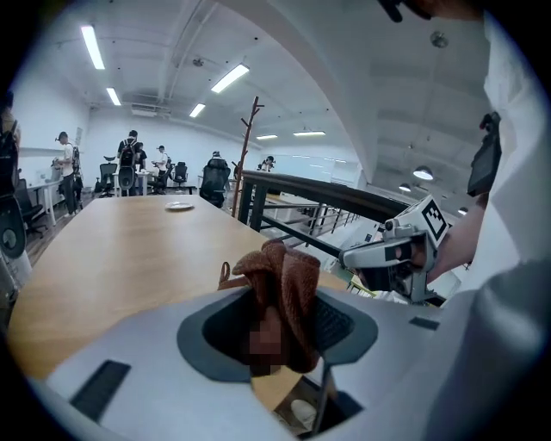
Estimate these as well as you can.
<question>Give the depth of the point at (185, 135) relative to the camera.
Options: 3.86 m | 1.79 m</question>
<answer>3.86 m</answer>
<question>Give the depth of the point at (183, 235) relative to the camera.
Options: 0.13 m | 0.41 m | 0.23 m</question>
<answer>0.41 m</answer>
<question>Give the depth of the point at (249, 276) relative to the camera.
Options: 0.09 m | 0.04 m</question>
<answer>0.09 m</answer>
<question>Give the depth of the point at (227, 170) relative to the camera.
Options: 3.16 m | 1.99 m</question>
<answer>1.99 m</answer>
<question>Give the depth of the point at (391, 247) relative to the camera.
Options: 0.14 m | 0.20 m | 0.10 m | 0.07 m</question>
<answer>0.14 m</answer>
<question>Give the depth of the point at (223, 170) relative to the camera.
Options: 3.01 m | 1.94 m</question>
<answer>1.94 m</answer>
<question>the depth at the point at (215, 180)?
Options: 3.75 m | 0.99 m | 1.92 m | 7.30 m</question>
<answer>1.92 m</answer>
